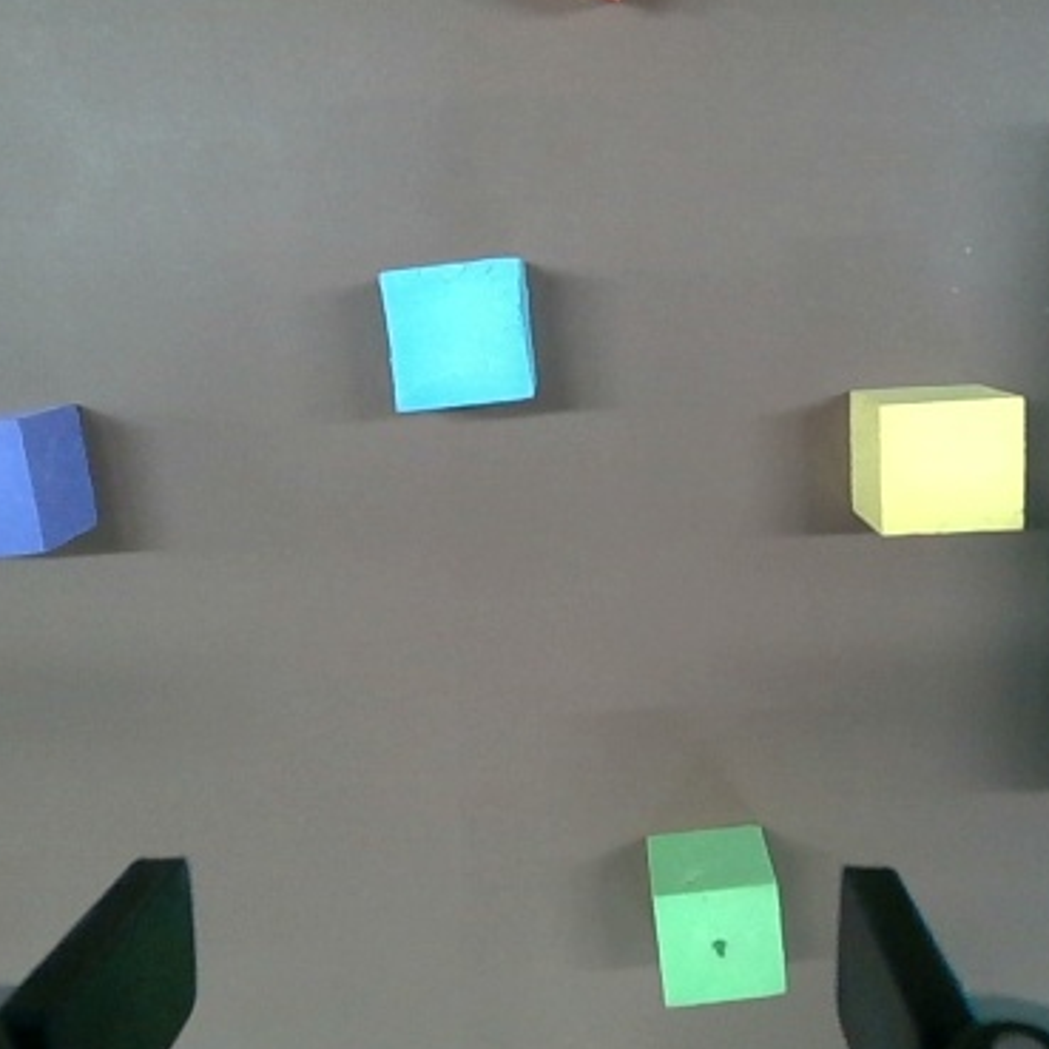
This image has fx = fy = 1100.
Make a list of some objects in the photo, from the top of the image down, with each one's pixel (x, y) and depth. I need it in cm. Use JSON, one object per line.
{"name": "blue cube", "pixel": [459, 334], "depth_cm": 47.4}
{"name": "yellow cube", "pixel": [925, 459], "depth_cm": 48.7}
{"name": "green cube", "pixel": [714, 894], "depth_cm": 53.2}

